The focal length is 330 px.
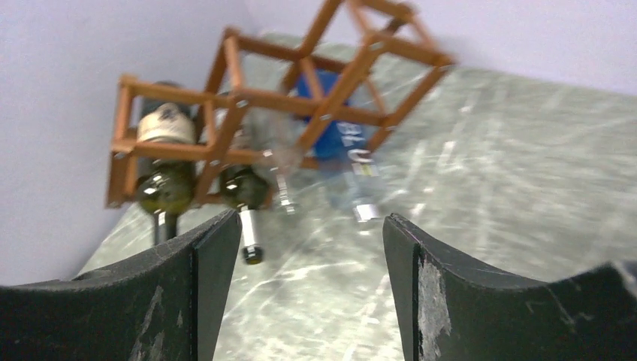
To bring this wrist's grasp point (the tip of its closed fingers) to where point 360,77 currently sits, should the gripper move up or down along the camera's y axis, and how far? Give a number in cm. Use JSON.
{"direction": "up", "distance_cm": 13.1}

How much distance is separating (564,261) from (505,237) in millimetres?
67

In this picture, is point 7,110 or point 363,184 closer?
point 363,184

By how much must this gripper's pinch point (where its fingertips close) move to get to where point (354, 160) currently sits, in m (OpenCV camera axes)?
(0.046, -0.043, 0.278)

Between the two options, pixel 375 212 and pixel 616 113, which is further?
pixel 616 113

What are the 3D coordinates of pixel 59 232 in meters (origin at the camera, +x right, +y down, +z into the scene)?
(-0.470, 0.095, 0.573)

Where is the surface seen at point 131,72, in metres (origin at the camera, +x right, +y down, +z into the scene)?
(-0.350, -0.193, 0.585)

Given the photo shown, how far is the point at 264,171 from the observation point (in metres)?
0.399

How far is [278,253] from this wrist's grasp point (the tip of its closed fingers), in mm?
374

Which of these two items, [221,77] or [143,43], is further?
[143,43]

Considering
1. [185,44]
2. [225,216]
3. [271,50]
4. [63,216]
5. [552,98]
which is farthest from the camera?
[185,44]

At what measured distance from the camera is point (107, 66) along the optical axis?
0.549 meters

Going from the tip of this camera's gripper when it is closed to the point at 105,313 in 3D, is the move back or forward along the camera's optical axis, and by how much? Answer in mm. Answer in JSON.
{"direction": "back", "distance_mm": 90}

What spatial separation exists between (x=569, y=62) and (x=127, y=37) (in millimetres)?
714

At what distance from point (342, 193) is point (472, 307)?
35.6cm

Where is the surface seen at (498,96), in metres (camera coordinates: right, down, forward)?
(0.282, -0.133, 0.525)

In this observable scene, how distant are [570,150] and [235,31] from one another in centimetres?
48.2

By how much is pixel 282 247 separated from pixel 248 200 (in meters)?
0.101

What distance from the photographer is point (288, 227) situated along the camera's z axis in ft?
1.708

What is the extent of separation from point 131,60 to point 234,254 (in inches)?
23.04

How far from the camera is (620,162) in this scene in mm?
427

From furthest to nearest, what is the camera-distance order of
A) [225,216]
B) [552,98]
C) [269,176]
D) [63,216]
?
[63,216], [552,98], [269,176], [225,216]

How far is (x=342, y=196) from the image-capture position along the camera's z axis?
0.419m

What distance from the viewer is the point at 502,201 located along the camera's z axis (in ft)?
1.465

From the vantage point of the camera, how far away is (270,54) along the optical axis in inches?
17.23

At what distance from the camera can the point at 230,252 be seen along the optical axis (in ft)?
0.446

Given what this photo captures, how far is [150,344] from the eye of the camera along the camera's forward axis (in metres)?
0.075
